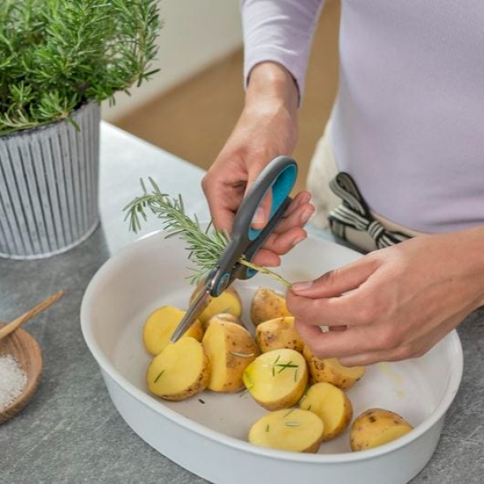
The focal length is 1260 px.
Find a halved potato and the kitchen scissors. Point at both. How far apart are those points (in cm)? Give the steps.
Halved potato: at (289, 431), depth ≈ 100.0 cm
Kitchen scissors: at (246, 236), depth ≈ 103.1 cm
Difference in the image plane ≈ 15.9 cm
Depth difference = 103.1 - 100.0 = 3.1 cm
Distance = √(difference in the image plane² + depth difference²) = √(15.9² + 3.1²) = 16.2 cm
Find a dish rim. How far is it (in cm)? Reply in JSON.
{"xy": [236, 441], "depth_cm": 94.9}
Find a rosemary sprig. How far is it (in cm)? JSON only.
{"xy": [186, 231], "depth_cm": 106.8}
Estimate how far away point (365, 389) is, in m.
1.09
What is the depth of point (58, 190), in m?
1.20
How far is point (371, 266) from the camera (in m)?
1.00
